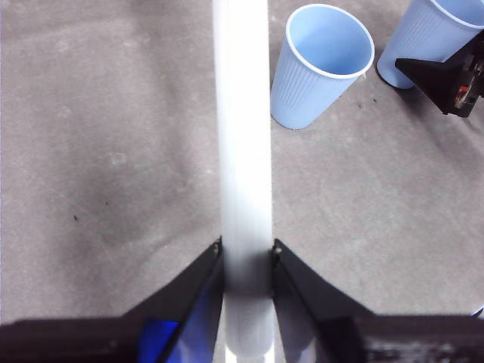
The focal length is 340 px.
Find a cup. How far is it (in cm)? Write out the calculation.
Location: (328, 48)
Edge pixels: (279, 59), (357, 77)
Size in the image = sqrt((357 - 279)^2 + (77 - 59)^2) = 80 px
Real size ≈ 7.4 cm
Depth = focal length * real size / size in the image = 340 * 7.4 / 80 = 31.4 cm
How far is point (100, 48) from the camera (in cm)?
37.4
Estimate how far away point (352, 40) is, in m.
0.323
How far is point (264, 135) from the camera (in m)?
0.114
